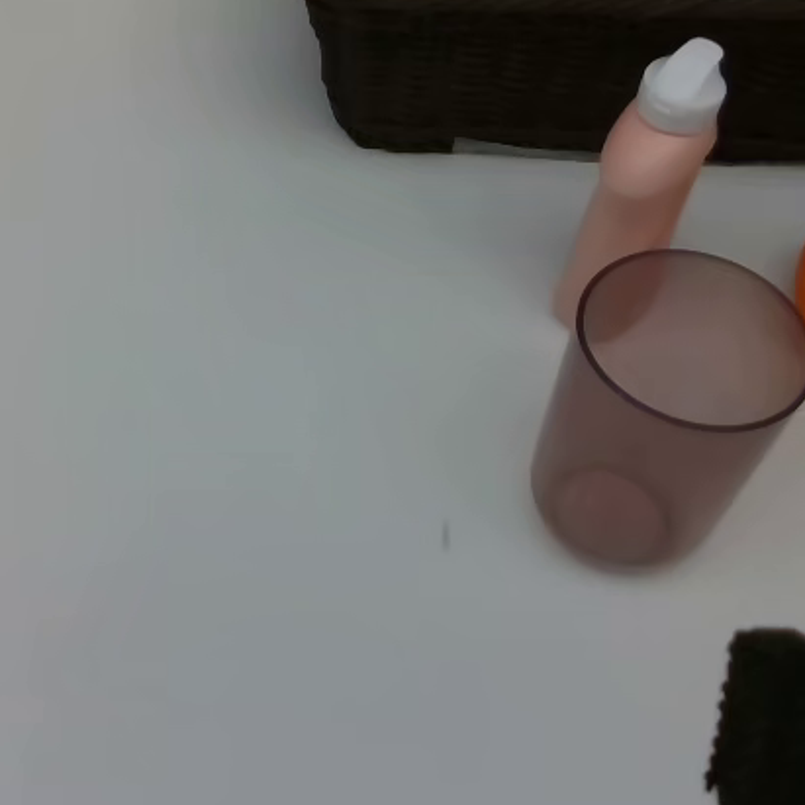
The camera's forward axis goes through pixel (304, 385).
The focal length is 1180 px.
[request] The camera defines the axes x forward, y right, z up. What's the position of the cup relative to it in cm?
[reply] (38.0, 12.2, 0.6)
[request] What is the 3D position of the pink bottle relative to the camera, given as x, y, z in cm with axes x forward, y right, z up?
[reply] (40.3, 11.9, 8.1)
